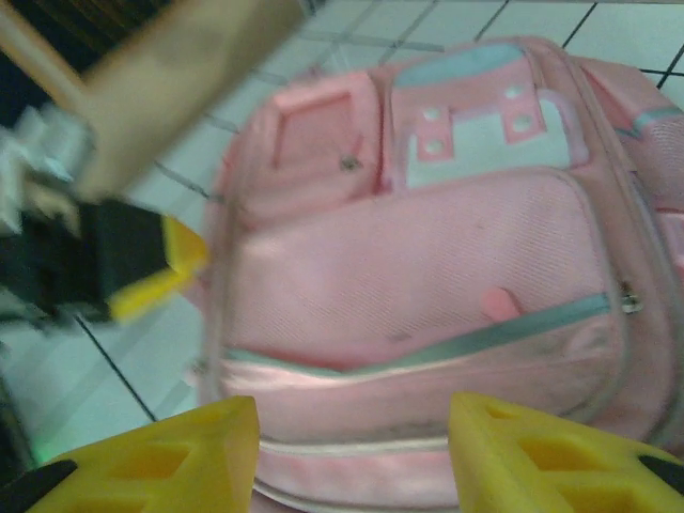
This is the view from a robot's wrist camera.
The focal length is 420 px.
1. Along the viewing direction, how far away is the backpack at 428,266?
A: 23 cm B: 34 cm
A
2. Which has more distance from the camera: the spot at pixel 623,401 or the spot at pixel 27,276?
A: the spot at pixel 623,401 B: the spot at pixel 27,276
B
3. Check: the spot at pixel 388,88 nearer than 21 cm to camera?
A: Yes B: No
B
